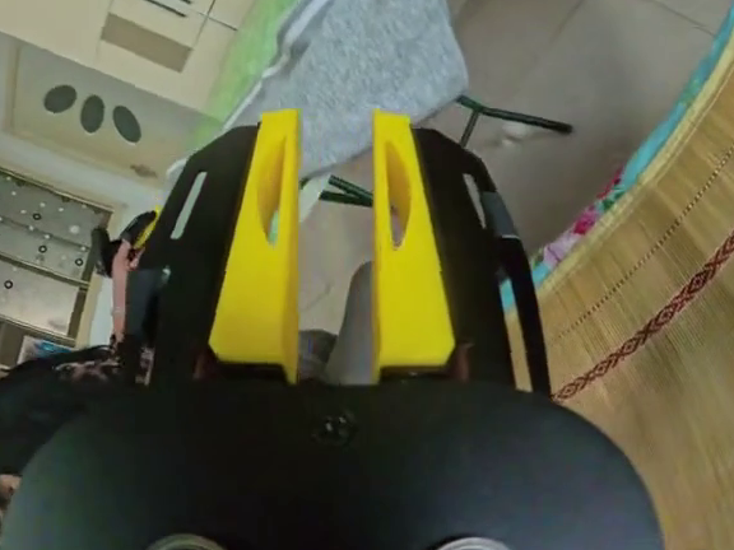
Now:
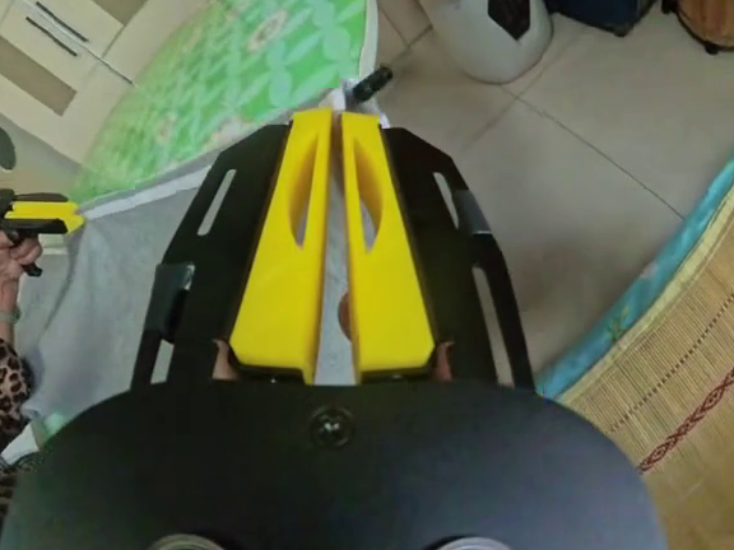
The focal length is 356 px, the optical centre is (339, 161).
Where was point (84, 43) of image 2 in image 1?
[190, 5]
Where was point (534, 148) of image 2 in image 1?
[619, 22]
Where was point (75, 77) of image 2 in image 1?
[188, 35]
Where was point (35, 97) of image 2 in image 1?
[154, 61]
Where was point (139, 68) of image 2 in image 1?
[242, 16]
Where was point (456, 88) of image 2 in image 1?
out of view
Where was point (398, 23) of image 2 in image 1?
out of view
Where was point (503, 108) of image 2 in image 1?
out of view
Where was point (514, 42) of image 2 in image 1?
out of view
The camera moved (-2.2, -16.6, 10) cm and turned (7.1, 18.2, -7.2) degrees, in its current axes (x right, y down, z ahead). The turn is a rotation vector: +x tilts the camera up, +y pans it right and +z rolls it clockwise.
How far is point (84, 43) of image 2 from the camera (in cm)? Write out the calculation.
Same point in image 1: (190, 5)
Lens distortion: too large to triangulate
Depth by eye ≈ 105.7 cm
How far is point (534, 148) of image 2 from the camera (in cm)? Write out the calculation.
Same point in image 1: (619, 22)
Lens distortion: too large to triangulate
Depth by eye ≈ 99.9 cm
